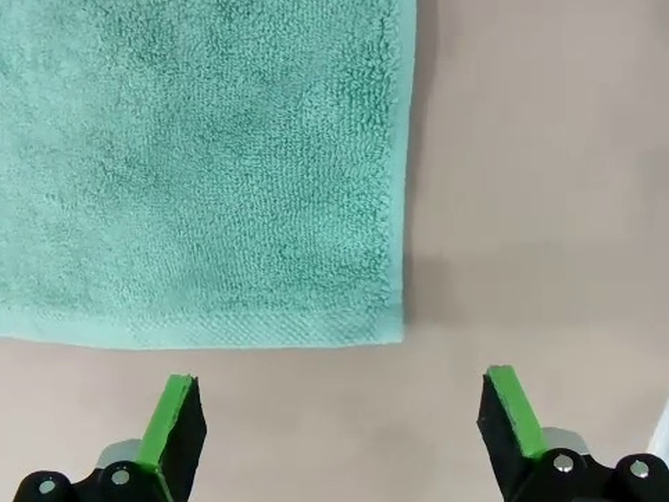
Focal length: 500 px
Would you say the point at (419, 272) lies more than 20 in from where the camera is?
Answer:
no
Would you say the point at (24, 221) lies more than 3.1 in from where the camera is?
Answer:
yes
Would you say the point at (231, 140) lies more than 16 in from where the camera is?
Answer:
no
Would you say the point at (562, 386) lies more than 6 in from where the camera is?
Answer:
yes
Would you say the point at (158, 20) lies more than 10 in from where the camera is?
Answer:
no
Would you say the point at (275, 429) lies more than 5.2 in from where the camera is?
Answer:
yes
